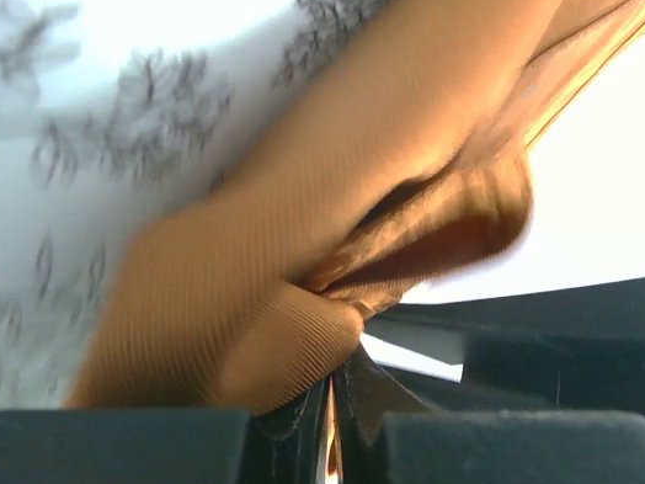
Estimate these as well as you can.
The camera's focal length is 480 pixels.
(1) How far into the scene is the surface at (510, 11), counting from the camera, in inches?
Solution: approximately 2.7 in
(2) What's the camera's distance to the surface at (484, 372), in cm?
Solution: approximately 18.4 cm
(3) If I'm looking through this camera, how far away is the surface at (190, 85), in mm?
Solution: approximately 53 mm
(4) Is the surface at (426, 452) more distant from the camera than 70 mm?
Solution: nope
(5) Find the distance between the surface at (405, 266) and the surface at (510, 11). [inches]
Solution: approximately 1.8 in
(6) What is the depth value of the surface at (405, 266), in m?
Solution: approximately 0.093 m
